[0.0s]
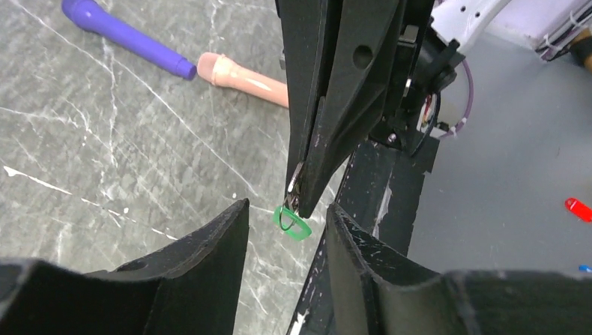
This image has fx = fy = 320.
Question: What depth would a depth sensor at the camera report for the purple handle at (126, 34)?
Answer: 50.8 cm, roughly.

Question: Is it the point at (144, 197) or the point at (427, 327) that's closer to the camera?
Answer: It's the point at (427, 327).

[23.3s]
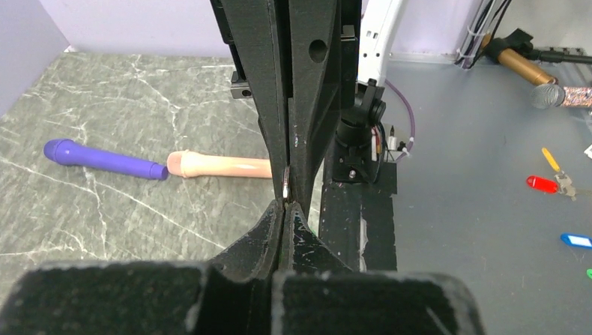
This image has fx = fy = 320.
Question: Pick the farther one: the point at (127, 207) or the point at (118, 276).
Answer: The point at (127, 207) sits farther back.

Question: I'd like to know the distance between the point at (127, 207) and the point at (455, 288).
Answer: Straight line: 60.7 cm.

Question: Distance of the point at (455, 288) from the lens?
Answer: 3.3 cm from the camera.

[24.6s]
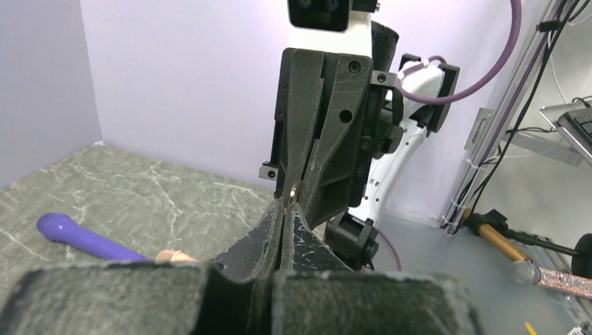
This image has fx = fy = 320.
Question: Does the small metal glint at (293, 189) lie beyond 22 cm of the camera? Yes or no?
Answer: No

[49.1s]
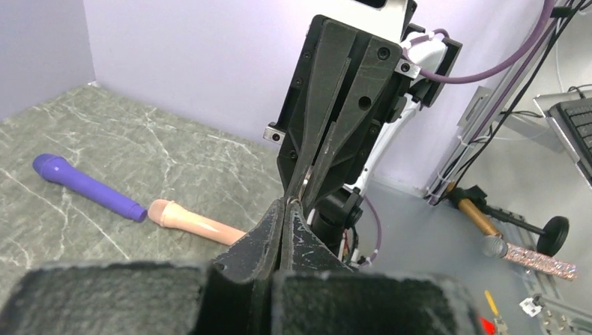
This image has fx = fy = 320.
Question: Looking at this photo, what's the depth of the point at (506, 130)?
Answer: That's 75.3 cm.

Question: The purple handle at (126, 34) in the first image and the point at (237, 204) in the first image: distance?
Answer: 49.6 cm or so.

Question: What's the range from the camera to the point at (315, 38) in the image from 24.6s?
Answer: Maybe 22.0 cm.

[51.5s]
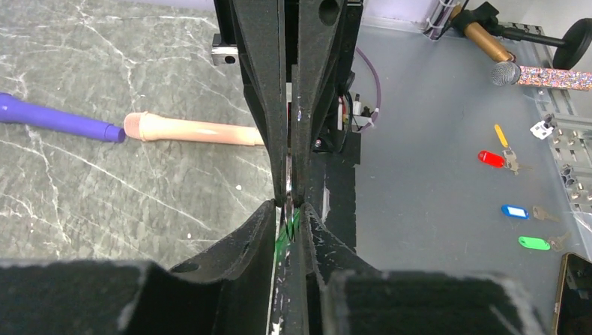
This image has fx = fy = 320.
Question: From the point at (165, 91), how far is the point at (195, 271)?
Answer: ~60.7 cm

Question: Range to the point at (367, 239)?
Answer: The depth is 50.1 cm.

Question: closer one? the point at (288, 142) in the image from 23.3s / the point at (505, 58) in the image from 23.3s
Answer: The point at (288, 142) in the image from 23.3s is closest.

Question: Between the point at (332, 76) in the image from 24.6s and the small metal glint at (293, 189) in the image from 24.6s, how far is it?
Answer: 8.1 cm or so.

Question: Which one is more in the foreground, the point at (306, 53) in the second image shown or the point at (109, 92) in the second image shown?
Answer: Going with the point at (306, 53) in the second image shown.

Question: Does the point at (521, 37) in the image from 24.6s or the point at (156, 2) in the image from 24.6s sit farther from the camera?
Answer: The point at (156, 2) in the image from 24.6s sits farther back.

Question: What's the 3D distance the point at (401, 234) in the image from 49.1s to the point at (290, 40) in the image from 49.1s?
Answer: Around 51.0 cm.

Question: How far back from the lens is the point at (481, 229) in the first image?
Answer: Around 47.3 cm.

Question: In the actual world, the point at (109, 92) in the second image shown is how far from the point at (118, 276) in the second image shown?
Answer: Best guess: 82.8 cm.

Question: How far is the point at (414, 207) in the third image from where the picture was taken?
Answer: 84.9 cm or so.

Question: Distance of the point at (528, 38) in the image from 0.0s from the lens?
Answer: 65.2 cm from the camera.

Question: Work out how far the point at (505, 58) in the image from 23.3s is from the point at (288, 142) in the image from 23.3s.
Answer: Roughly 75.3 cm.

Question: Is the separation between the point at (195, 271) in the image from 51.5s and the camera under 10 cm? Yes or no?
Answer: Yes

